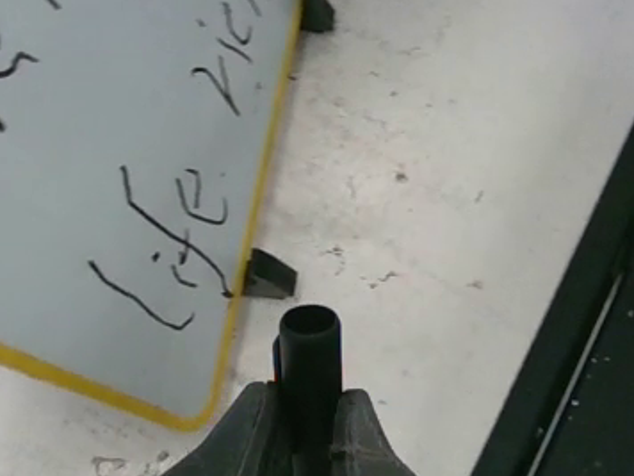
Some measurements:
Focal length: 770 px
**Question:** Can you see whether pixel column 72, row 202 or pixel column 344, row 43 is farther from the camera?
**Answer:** pixel column 344, row 43

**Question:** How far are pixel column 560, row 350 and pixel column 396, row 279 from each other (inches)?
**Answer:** 3.5 in

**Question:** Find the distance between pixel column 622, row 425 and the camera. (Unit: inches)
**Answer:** 14.1 in

